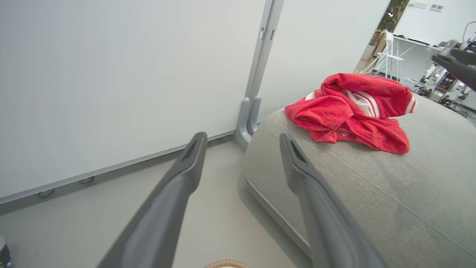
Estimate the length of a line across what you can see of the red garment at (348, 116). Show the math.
True size: about 14.3 cm
Opposite edges: (345, 140), (355, 74)
Size in the image = sqrt((355 - 345)^2 + (140 - 74)^2) = 67 px
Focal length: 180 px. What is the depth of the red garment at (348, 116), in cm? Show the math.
Depth = focal length * true size / size in the image = 180 * 14.3 / 67 = 38.4 cm
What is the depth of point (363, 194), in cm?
32.3
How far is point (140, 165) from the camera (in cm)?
65.1
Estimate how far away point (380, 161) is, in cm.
34.9
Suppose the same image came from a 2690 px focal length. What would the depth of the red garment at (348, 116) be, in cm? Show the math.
Depth = focal length * true size / size in the image = 2690 * 14.3 / 67 = 574.1 cm
